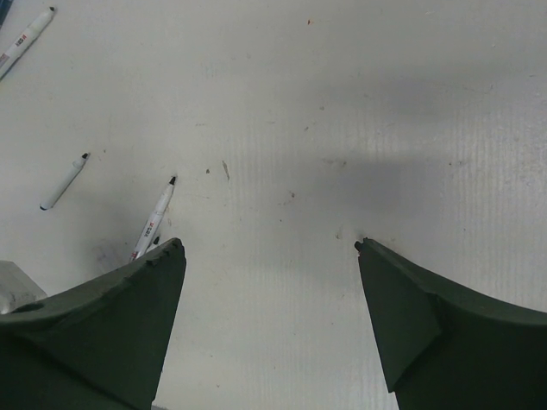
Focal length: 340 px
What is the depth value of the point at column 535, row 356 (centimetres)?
5.1 centimetres.
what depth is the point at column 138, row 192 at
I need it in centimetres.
29.5 centimetres.
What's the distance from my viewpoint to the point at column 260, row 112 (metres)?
0.241 metres.
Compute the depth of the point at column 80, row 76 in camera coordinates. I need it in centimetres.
30.0 centimetres.
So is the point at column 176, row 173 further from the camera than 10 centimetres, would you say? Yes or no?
Yes.
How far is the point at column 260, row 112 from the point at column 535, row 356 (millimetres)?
216 millimetres.
